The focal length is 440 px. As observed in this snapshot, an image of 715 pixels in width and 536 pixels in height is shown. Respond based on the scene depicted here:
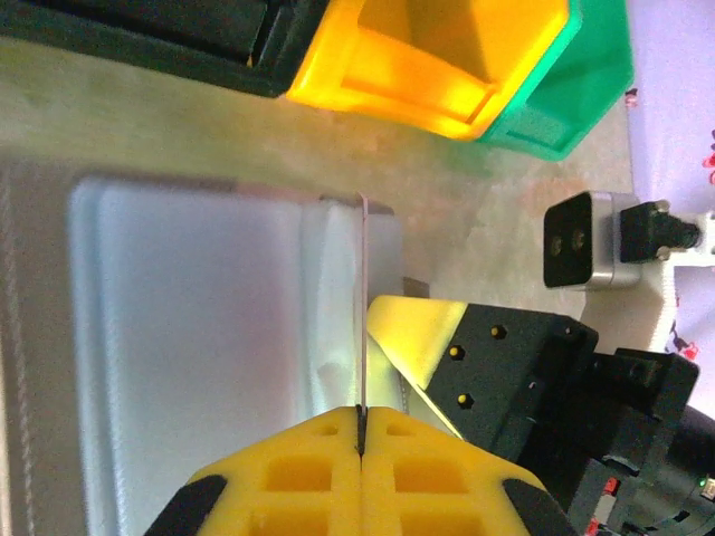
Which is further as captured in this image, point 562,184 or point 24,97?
point 562,184

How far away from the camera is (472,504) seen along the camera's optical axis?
0.056 metres

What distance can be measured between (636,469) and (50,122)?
0.197 meters

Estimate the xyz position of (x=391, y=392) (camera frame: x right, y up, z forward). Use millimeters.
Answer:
(15, -56, 195)

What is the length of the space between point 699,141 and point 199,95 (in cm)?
67.5

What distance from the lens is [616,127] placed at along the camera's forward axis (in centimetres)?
54.5

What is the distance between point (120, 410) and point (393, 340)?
0.095 meters

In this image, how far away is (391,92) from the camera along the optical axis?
166mm

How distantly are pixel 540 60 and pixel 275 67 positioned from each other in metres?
0.133

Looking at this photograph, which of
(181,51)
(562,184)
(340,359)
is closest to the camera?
(181,51)

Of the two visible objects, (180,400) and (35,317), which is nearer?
(35,317)

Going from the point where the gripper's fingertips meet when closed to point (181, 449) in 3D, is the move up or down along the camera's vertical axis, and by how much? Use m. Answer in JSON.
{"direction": "down", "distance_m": 0.027}

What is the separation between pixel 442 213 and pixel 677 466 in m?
0.155

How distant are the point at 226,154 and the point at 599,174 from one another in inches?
17.96

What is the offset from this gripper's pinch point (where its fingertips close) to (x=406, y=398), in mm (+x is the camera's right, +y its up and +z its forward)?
(22, -31, 110)

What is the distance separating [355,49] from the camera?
141 mm

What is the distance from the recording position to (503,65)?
0.660ft

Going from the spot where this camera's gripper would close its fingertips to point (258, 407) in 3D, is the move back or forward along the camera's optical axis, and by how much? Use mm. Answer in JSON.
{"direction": "forward", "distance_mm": 62}

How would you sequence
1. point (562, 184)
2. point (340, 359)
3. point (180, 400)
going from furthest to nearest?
point (562, 184), point (340, 359), point (180, 400)

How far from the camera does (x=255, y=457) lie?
0.225 ft

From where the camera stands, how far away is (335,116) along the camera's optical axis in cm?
19.5

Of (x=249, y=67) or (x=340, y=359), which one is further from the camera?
(x=340, y=359)

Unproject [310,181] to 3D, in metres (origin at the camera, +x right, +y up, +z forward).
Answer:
(-0.020, 0.036, 0.182)

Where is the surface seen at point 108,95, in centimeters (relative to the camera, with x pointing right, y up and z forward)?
(-7.4, 5.1, 12.9)

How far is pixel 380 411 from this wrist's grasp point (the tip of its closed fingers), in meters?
0.009

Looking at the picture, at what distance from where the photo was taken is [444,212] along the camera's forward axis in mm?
253

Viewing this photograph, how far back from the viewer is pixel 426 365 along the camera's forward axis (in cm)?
15.9
